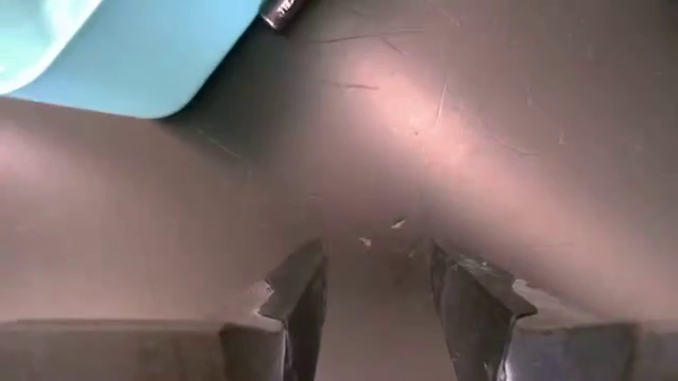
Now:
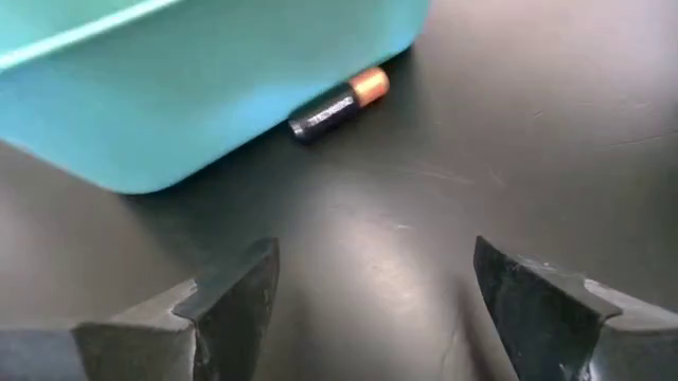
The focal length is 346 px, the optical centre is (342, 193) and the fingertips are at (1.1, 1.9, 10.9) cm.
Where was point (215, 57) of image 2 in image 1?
out of view
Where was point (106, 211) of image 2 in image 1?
[148, 136]
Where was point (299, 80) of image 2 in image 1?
out of view
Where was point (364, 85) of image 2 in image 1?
out of view
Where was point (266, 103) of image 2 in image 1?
[231, 7]
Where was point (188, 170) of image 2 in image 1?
[197, 85]
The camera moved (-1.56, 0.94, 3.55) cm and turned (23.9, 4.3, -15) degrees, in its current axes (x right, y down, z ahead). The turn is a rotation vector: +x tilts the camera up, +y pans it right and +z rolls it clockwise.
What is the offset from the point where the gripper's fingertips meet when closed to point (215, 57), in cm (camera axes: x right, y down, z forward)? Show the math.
In image 1: out of view, so can't triangulate
Depth by eye ≈ 10.9 cm
Right of the camera = (x - centre x) × depth / focal length = (215 - 342) × 10.9 / 346 = -4.0 cm
Down from the camera = (y - centre y) × depth / focal length = (57 - 193) × 10.9 / 346 = -4.3 cm
From the fingertips = (right, down, depth) - fingertips = (-4.0, -4.3, 10.9) - (1.1, 1.9, 10.9) = (-5.1, -6.2, 0.0) cm
Between the fingers? no
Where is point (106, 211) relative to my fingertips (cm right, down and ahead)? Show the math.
In image 1: (148, 136)
Lens distortion: small, but the point shifts too little to triangulate reliably
Depth by eye ≈ 15.3 cm
Right of the camera ≈ -10.6 cm
Down from the camera ≈ 0.8 cm
From the fingertips = (right, down, depth) - fingertips = (-10.6, 0.8, 15.3) - (1.1, 1.9, 10.9) = (-11.7, -1.1, 4.4) cm
Between the fingers? no
